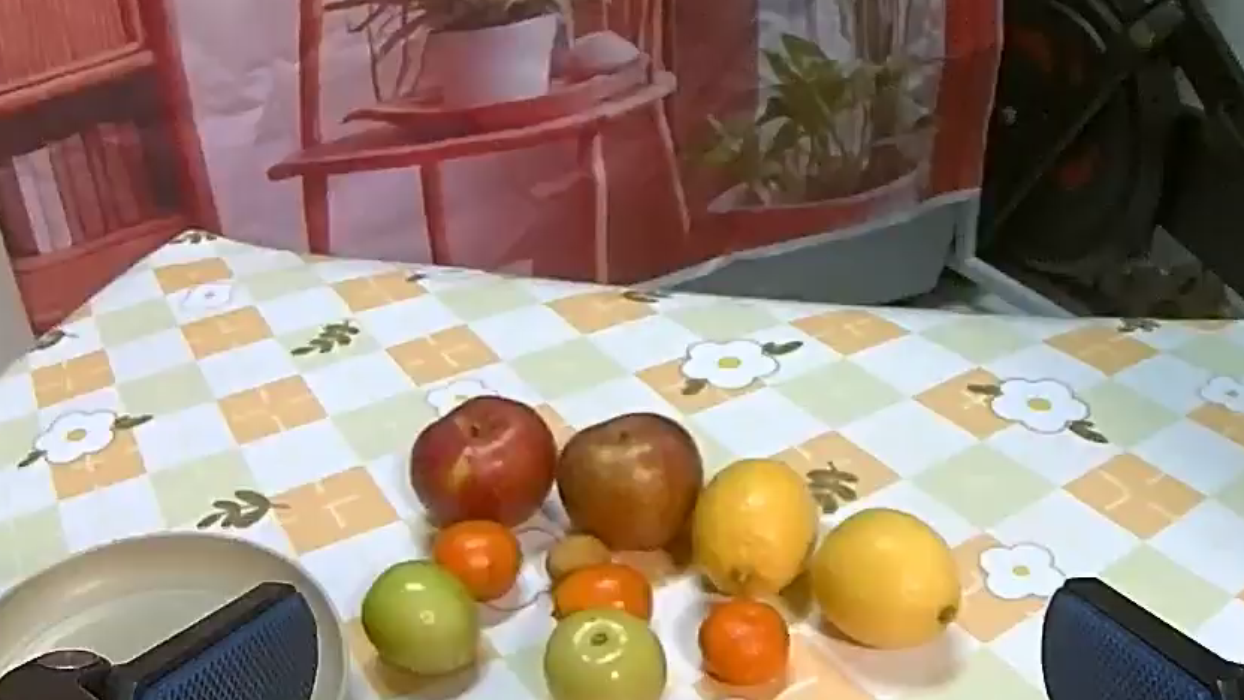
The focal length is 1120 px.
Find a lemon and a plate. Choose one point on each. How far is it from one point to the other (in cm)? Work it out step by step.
Lemon: at (751, 527), depth ~ 45.8 cm
Plate: at (112, 602), depth ~ 46.2 cm
Difference across the image ~ 29.6 cm
Depth difference = 46.2 - 45.8 = 0.4 cm
Total distance = sqrt(difference across the image**2 + depth difference**2) = sqrt(29.6**2 + 0.4**2) = 29.6 cm
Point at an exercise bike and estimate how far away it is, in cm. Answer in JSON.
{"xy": [1134, 136], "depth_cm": 140.6}
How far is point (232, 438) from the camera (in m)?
0.596
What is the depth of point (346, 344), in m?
0.684
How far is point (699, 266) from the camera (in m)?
1.371
